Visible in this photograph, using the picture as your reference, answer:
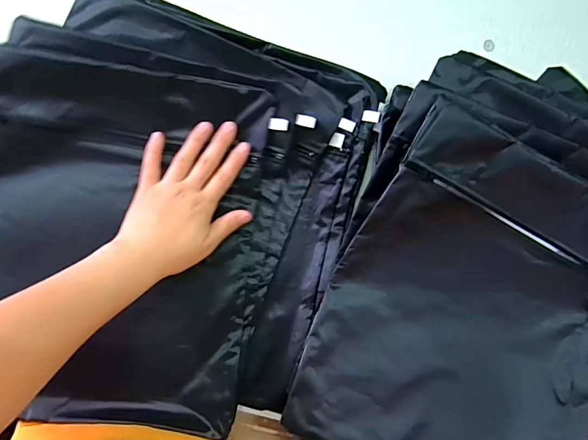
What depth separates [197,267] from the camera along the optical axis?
40.5cm

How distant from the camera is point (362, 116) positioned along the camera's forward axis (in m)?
0.420

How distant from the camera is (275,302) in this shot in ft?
1.389

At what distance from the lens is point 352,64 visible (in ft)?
1.473

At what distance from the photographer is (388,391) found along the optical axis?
1.325 feet

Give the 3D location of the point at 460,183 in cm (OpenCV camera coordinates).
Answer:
(15.4, -3.4, 38.7)

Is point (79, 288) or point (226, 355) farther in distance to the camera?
point (226, 355)

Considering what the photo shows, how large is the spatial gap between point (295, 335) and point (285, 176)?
0.162m

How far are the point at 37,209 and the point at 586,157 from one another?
0.540m

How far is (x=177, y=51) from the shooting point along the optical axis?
0.383m

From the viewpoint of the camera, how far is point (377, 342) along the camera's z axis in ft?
1.327

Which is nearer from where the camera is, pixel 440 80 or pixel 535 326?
pixel 440 80

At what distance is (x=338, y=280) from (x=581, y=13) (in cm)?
45.2

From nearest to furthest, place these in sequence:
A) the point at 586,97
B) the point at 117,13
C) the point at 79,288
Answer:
1. the point at 79,288
2. the point at 117,13
3. the point at 586,97

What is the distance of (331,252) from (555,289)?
24.2cm

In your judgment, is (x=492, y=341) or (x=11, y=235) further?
(x=492, y=341)

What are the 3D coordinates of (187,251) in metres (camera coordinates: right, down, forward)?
(-0.098, 0.028, 0.374)

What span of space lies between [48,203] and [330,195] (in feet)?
0.904

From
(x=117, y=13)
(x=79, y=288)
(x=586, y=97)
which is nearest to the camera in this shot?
(x=79, y=288)

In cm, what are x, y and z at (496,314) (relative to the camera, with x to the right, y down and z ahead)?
(21.2, 9.9, 44.5)

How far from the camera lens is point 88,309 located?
309 mm

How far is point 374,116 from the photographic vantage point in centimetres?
42.0

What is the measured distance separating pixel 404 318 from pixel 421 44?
30.4cm
